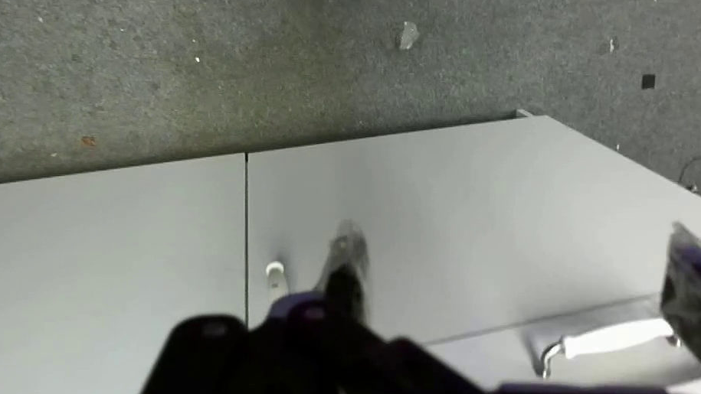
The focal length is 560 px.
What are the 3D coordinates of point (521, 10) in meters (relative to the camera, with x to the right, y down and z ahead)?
(0.344, -0.375, 1.114)

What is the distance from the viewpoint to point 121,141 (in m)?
1.10

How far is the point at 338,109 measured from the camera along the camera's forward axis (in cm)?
113.4

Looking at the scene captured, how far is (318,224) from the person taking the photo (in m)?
0.69

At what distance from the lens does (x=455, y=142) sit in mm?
922

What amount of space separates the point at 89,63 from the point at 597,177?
0.88 meters

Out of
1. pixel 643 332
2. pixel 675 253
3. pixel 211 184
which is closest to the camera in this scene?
pixel 675 253

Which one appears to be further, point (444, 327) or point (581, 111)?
point (581, 111)

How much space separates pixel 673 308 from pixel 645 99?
124.5 cm

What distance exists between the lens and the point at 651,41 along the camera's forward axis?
117.6cm

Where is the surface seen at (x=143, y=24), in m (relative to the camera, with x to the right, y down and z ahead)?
(-0.360, -0.303, 1.033)

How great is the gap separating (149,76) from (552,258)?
0.81 meters

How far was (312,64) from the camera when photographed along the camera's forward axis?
1.10 meters

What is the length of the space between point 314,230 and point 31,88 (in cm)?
67.2

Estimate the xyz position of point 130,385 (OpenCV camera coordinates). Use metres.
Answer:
(-0.186, 0.161, 0.492)

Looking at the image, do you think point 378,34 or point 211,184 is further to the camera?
point 378,34

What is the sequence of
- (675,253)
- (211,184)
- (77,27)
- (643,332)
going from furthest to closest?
(77,27) → (211,184) → (643,332) → (675,253)

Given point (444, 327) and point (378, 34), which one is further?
point (378, 34)

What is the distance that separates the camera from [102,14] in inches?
40.09

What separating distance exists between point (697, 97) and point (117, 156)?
1.25 m

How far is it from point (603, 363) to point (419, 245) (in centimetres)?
24.4

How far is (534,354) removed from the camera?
443 millimetres

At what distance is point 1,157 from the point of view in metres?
1.09
